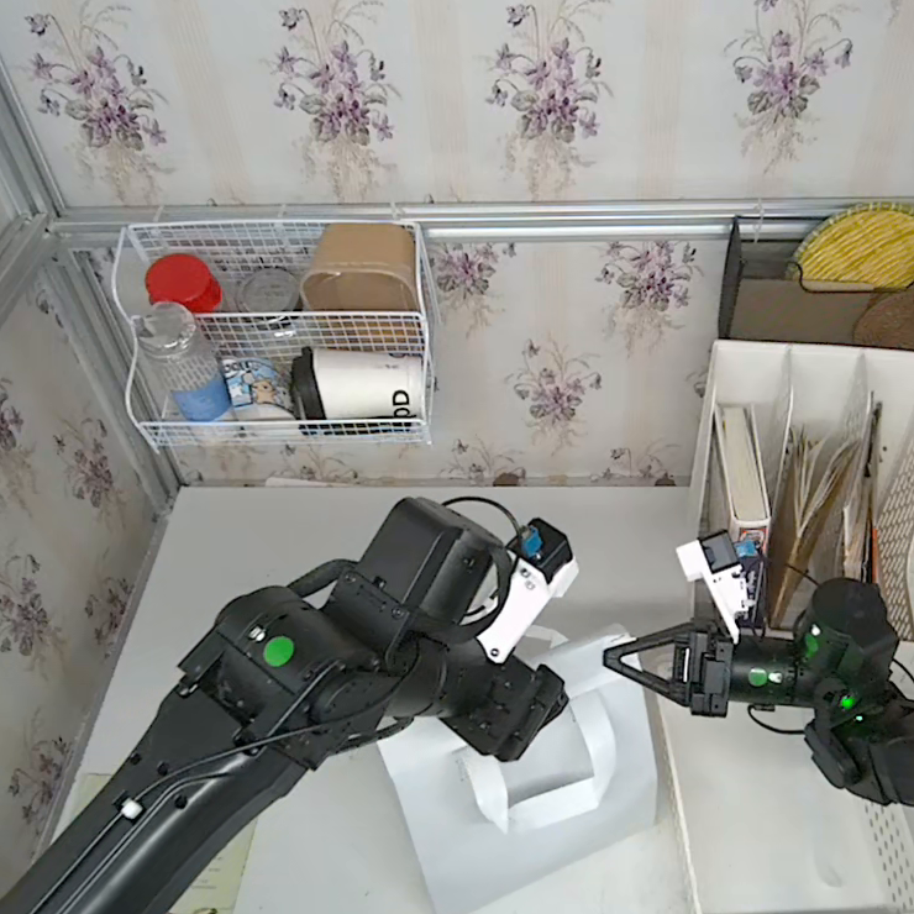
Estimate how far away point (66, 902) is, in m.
0.39
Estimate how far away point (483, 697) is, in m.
0.58
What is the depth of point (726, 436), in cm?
92.6
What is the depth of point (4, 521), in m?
0.92
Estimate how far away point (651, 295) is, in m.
1.07
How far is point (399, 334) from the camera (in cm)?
95.6
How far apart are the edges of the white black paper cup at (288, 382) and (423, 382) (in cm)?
13.7
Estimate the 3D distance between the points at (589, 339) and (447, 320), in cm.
17.4
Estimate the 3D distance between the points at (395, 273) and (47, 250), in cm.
37.4
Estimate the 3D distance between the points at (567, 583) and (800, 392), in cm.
51.9
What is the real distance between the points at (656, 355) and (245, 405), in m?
0.50
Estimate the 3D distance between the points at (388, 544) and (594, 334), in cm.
68.8
